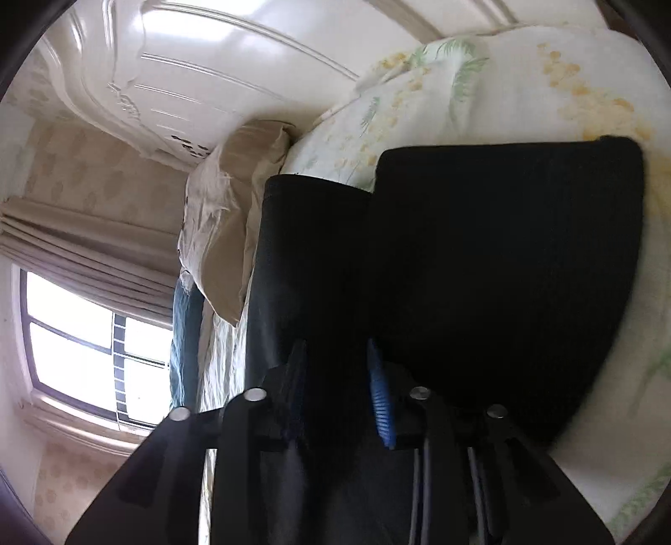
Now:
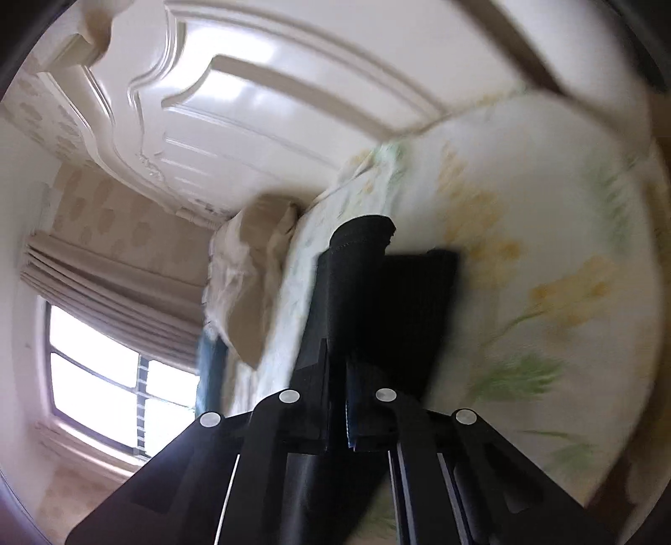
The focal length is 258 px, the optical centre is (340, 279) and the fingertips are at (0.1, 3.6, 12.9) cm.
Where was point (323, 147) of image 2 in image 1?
[342, 52]
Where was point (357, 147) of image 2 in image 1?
[390, 50]
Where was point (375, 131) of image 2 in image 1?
[420, 30]
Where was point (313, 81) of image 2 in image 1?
out of view
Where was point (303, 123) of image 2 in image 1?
[335, 17]
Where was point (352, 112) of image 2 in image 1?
[398, 5]
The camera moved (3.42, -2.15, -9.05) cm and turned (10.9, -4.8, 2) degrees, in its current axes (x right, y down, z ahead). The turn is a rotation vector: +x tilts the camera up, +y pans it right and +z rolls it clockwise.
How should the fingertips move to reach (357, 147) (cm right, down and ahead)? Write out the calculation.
Same point in image 1: (390, 50)
Lens distortion: too large to triangulate
Depth ≈ 27.7 cm
Right of the camera ≈ 2.1 cm
Down from the camera ≈ -15.7 cm
From the fingertips = (right, down, depth) − fingertips = (2.1, -15.7, 27.7) − (0.1, 3.6, 12.9) = (2.0, -19.3, 14.8) cm
Between the fingers? no
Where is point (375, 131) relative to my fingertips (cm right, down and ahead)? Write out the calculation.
Same point in image 1: (420, 30)
Lens distortion: too large to triangulate
Depth ≈ 23.7 cm
Right of the camera ≈ 3.8 cm
Down from the camera ≈ -15.6 cm
From the fingertips = (right, down, depth) − fingertips = (3.8, -15.6, 23.7) − (0.1, 3.6, 12.9) = (3.7, -19.2, 10.8) cm
Between the fingers? no
